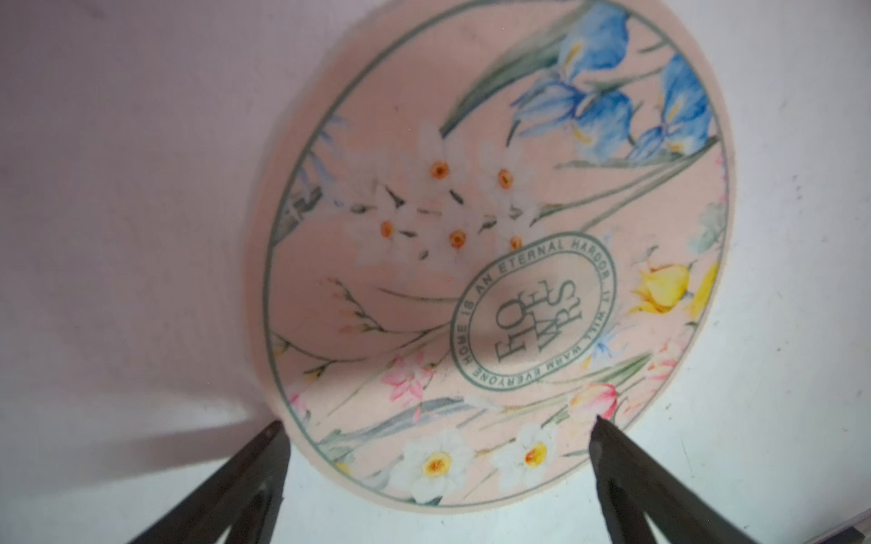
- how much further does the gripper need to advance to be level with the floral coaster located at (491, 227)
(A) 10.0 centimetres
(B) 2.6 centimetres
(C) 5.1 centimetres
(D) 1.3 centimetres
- (B)
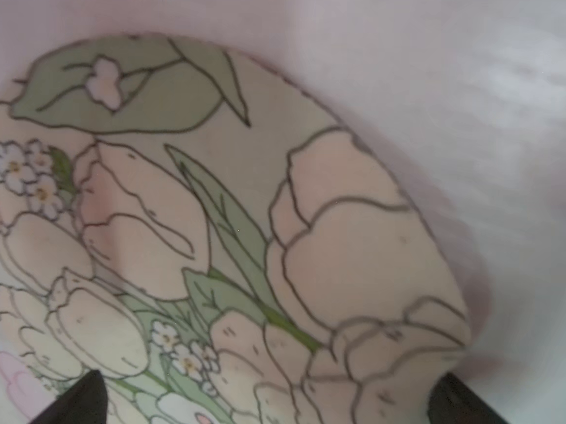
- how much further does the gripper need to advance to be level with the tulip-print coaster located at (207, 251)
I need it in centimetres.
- 1.6 centimetres.
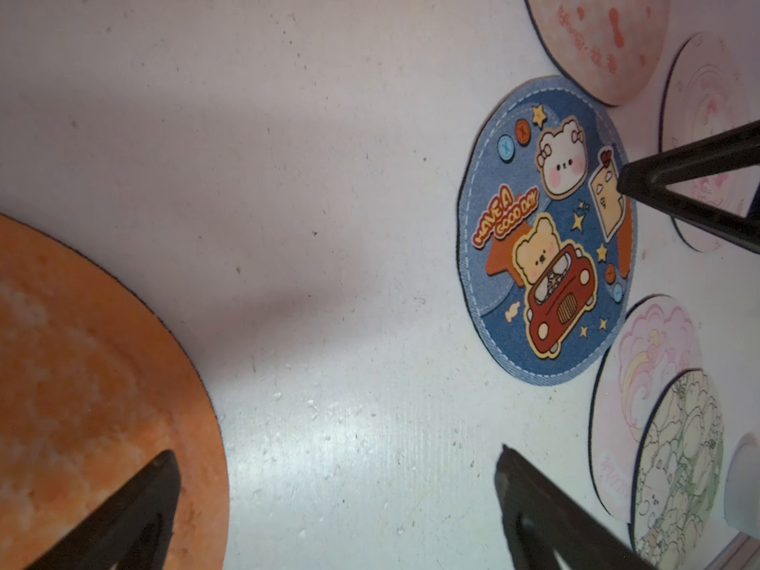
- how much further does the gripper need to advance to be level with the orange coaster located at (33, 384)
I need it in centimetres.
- 1.5 centimetres.
